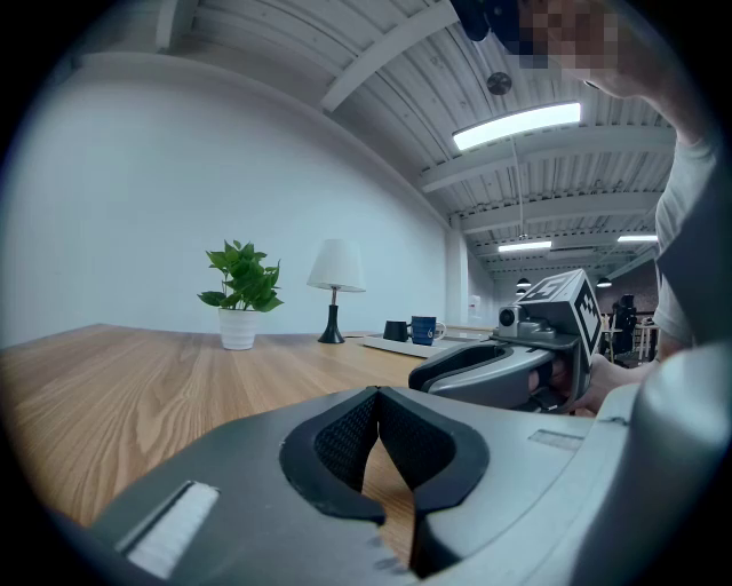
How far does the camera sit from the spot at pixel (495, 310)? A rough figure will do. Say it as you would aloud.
Four hundred seventy-one centimetres

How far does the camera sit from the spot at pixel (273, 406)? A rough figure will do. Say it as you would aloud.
Seventeen centimetres

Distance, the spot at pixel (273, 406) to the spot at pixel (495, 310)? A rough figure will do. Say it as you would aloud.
Six hundred sixteen centimetres

